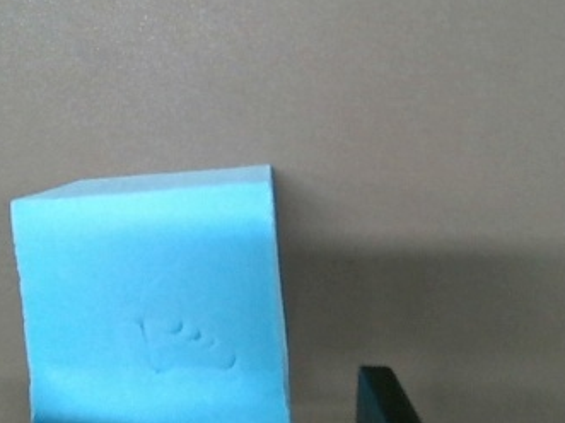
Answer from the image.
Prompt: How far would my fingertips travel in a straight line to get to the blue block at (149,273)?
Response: 3.4 cm

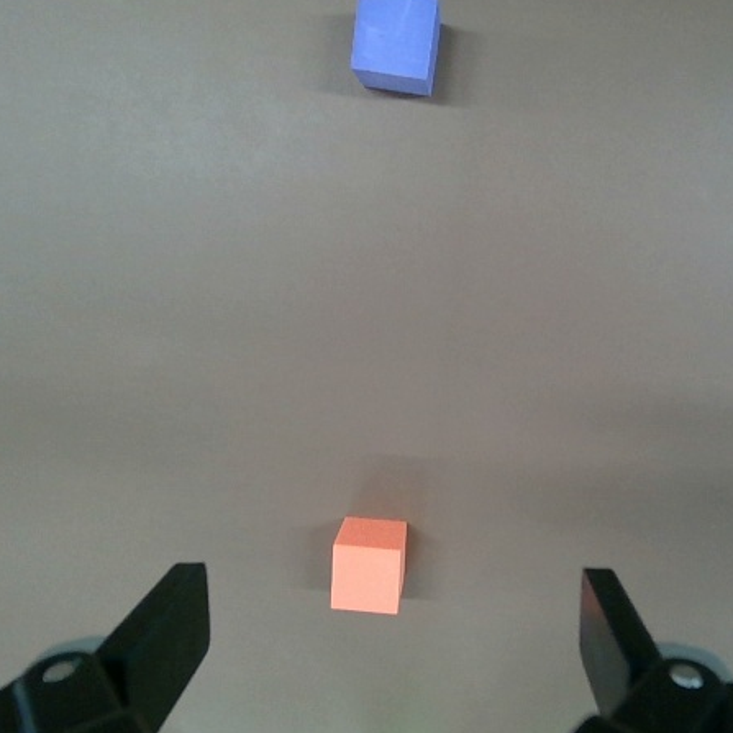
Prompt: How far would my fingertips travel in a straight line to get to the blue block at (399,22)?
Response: 44.1 cm

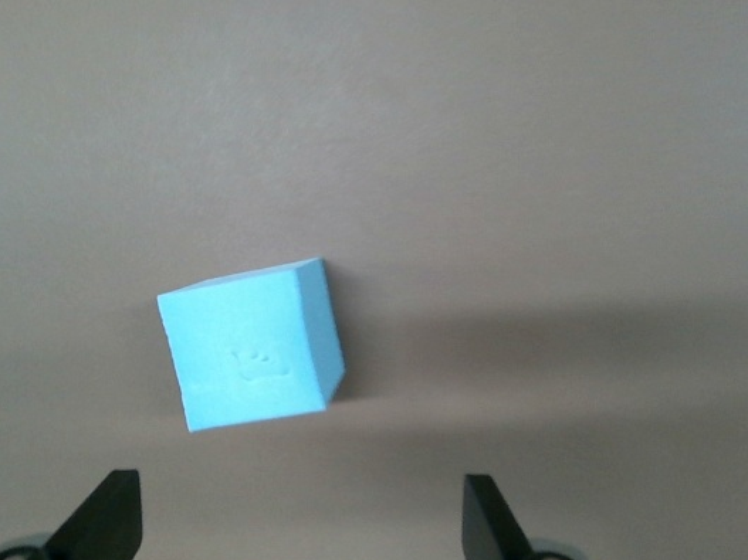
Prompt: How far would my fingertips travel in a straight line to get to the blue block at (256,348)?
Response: 7.3 cm

